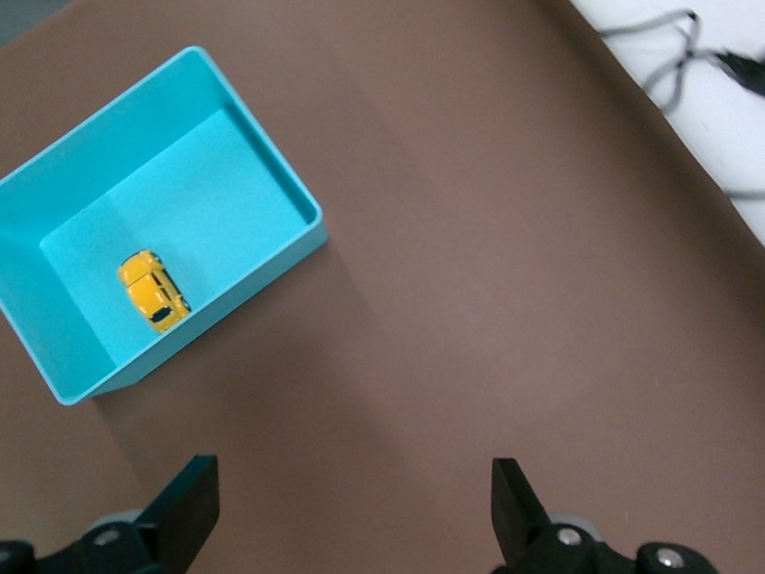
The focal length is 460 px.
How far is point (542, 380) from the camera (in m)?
0.527
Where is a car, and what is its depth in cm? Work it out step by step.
Location: (151, 291)
Opposite edges: (133, 303), (171, 279)
Apparent size = √((171 - 133)² + (303 - 279)²) = 45 px
Actual size ≈ 5.0 cm
Distance from the camera = focal length × actual size / apparent size = 460 × 5.0 / 45 = 51.1 cm
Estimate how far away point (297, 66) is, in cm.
58.4
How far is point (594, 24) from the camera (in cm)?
51.2
